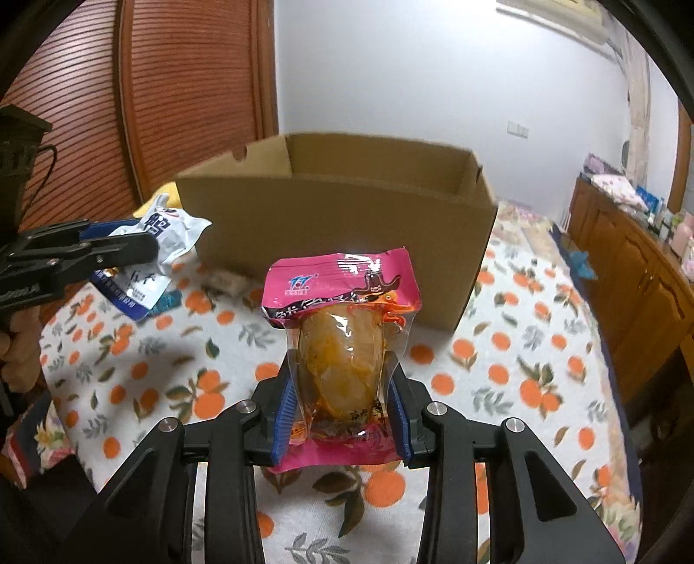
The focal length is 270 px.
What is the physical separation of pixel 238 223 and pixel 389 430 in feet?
0.714

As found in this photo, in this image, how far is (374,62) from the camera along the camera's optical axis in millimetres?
1433

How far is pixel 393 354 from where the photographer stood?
0.348 ft

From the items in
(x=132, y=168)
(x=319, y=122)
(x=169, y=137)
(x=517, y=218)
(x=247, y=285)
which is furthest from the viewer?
(x=319, y=122)

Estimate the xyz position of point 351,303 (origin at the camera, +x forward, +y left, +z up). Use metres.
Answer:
(0.107, -0.004, -0.007)

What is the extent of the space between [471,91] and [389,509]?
212.9cm

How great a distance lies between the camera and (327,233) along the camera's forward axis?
0.670 ft

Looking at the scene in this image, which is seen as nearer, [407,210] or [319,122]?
[407,210]

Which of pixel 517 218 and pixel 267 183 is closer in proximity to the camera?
pixel 267 183

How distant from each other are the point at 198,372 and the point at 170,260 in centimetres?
10.1

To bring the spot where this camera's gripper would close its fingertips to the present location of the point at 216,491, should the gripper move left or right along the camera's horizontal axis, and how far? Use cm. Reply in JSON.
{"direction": "left", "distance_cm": 2.9}

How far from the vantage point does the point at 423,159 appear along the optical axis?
0.339 m

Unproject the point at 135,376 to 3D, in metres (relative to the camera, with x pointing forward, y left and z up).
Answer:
(0.180, 0.186, -0.081)

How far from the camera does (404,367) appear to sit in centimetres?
19.9

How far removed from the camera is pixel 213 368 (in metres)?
0.196

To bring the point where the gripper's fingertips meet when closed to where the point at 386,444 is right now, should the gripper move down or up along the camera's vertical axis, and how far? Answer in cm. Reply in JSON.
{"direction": "down", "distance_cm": 2.4}

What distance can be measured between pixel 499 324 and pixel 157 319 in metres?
0.351

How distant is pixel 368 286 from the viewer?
128 mm

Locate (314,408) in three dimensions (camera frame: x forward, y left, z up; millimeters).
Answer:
(90, 9, -44)

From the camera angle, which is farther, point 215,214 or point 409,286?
point 215,214

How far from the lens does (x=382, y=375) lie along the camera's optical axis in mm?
97

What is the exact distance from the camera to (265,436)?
6.8 centimetres

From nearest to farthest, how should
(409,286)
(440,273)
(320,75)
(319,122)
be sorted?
(409,286) < (440,273) < (320,75) < (319,122)

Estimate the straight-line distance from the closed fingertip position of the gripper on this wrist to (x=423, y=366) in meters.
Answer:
0.098

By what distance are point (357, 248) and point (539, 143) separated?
209.2cm

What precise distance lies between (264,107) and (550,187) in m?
2.042

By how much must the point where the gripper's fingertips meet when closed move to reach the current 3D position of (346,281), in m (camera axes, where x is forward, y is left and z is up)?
(0.003, -0.002, 0.039)
